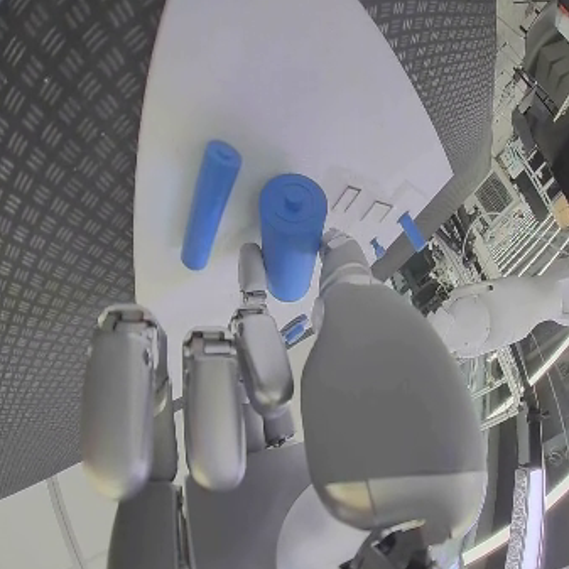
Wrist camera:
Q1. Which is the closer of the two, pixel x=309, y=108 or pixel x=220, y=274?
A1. Pixel x=309, y=108 is nearer the lens.

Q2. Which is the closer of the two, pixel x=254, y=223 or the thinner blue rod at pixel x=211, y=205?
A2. The thinner blue rod at pixel x=211, y=205 is nearer the lens.

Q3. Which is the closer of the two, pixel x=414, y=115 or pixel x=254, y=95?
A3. Pixel x=254, y=95 is nearer the lens.

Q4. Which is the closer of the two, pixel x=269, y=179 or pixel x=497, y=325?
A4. Pixel x=269, y=179 is nearer the lens.

